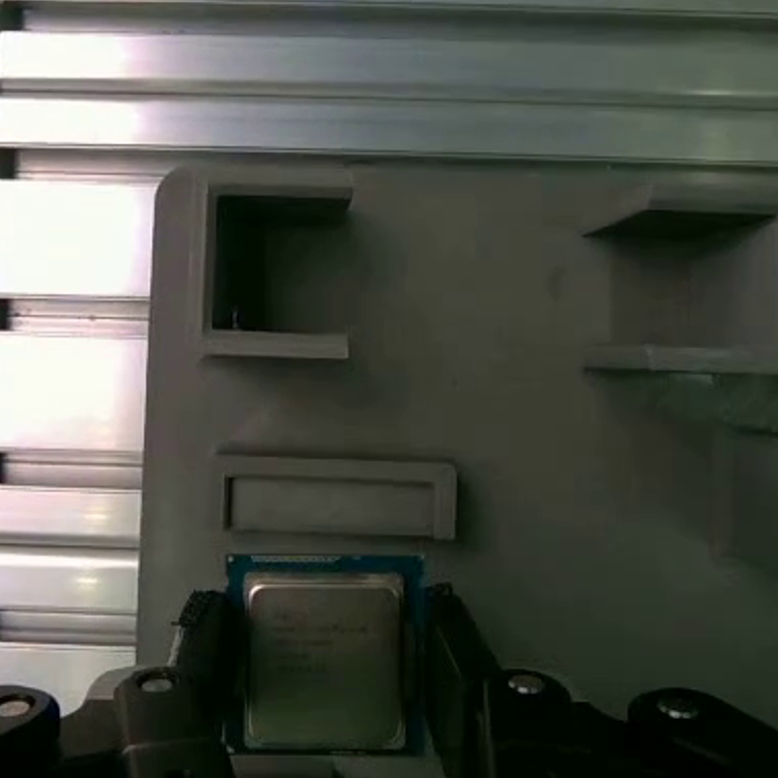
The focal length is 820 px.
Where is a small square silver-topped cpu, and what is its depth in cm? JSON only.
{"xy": [326, 630], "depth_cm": 14.5}
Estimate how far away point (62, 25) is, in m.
0.220
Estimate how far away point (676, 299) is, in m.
0.203
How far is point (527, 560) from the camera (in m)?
0.201
